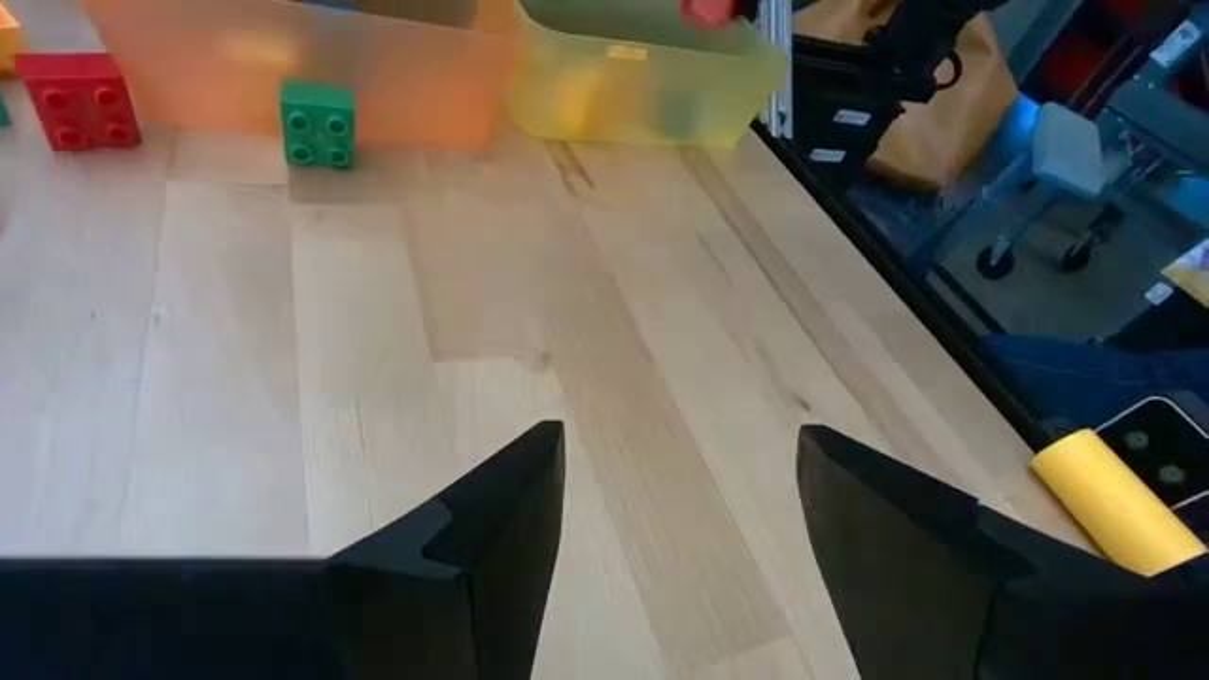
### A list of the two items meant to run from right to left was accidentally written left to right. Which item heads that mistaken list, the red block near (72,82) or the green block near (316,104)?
the red block

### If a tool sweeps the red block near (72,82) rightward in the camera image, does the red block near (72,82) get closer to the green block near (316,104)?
yes

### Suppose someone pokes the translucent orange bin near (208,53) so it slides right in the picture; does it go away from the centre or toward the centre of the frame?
toward the centre

